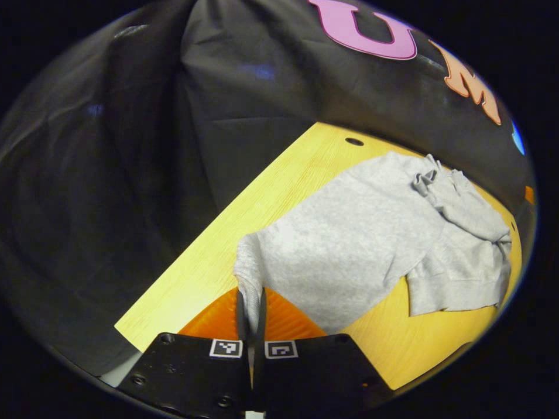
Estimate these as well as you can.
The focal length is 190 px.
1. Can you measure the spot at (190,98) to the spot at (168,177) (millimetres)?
roughly 308 mm
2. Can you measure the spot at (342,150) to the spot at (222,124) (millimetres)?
roughly 397 mm
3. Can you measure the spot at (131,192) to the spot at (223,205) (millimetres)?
roughly 484 mm
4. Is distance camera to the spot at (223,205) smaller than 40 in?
Yes.
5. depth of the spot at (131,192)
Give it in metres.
Maybe 0.35 m.
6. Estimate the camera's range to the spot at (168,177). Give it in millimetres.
Approximately 493 mm.
